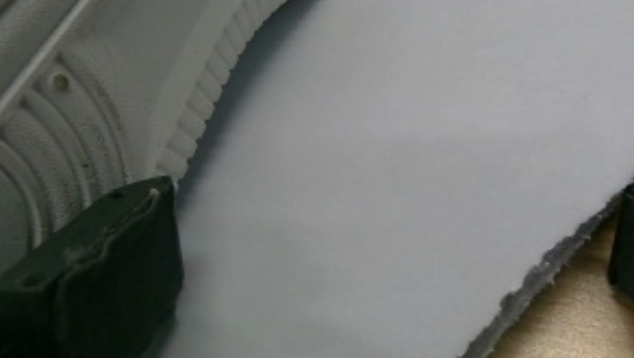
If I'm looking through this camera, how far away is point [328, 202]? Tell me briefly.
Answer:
Somewhere near 0.098 metres.
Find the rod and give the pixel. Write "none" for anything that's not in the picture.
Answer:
none
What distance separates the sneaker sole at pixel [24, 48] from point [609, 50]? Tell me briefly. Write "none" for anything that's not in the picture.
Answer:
Roughly 0.120 metres.
